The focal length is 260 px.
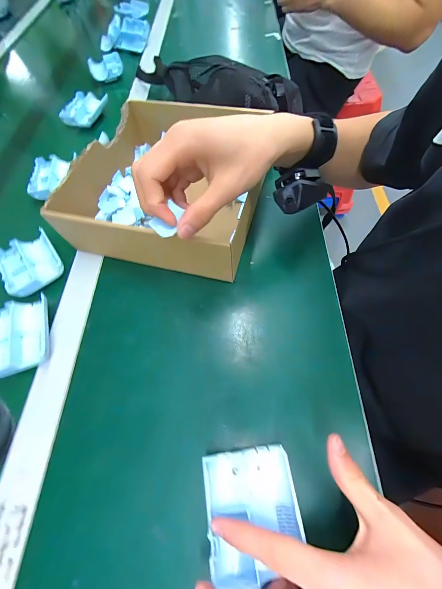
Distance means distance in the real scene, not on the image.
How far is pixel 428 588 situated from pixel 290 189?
294mm

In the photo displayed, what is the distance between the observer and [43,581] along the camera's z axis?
0.203m

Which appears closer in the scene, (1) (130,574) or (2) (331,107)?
(1) (130,574)

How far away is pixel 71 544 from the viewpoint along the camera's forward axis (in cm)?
21.5

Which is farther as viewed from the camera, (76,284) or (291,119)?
(76,284)

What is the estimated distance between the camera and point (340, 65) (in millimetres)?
714

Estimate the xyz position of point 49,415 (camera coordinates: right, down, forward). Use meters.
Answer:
(-0.178, 0.126, 0.266)

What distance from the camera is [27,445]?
252 mm

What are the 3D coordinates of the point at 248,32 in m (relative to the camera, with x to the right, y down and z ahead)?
(0.068, -0.645, 0.630)

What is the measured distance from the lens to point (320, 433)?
0.259 m

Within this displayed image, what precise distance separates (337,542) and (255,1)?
1.142 meters

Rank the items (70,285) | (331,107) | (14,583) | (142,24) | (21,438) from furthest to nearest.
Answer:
(331,107) > (142,24) > (70,285) > (21,438) > (14,583)

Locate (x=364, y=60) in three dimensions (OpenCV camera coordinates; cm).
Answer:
(39.6, -64.6, 70.6)

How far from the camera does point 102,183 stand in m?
0.376

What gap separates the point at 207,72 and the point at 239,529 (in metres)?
0.589

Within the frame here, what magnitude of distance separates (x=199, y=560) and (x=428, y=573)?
166 mm

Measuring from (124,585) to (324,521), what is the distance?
0.553ft

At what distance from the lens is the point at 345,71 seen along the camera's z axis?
73.0 centimetres

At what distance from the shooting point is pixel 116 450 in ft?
0.825

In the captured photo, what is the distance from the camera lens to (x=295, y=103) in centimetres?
41.4

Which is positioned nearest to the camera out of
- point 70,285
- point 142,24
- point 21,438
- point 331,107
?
point 21,438

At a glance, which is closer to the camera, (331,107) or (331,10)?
(331,10)

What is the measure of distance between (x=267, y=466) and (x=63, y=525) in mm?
183
